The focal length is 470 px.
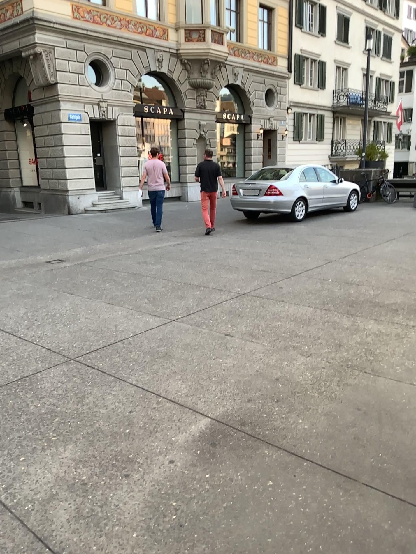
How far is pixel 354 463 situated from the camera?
2266 mm

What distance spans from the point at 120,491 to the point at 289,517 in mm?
765

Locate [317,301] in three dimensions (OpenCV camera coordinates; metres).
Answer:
(1.14, 0.25, 4.82)

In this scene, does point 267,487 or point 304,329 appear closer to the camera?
point 267,487

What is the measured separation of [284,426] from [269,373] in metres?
0.68

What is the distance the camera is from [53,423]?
271 cm

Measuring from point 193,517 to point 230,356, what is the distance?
171 cm

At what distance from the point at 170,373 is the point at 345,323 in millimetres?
1733

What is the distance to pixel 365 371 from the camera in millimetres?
3220

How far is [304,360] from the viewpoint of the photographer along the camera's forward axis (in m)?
3.45

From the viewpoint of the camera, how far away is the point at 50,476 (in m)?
2.26

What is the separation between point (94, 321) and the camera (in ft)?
14.7

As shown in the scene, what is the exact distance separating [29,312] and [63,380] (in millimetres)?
1792

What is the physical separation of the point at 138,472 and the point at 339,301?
3.11 meters

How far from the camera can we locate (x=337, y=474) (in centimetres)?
219

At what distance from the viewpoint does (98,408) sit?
9.41ft

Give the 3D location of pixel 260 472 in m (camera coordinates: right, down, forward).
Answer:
(0.25, 0.94, 2.24)

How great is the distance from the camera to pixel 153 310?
188 inches

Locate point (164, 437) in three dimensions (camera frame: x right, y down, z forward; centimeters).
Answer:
(-24, 88, 255)
